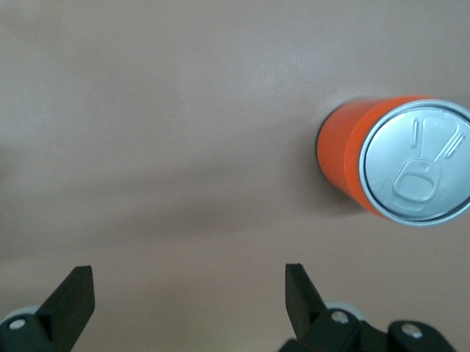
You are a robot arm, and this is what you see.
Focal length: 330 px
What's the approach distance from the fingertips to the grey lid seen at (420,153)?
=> 25.7 cm
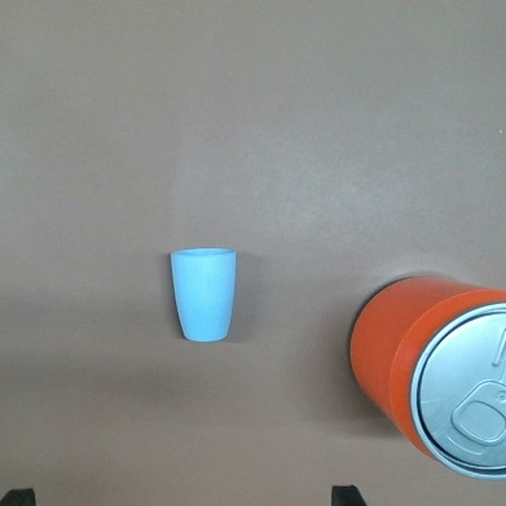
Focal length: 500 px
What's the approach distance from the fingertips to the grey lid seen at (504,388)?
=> 27.8 cm
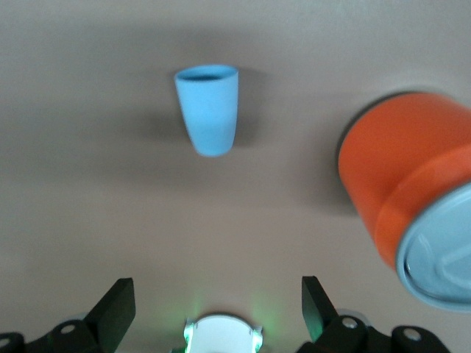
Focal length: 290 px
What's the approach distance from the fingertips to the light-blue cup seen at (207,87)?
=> 18.1 cm
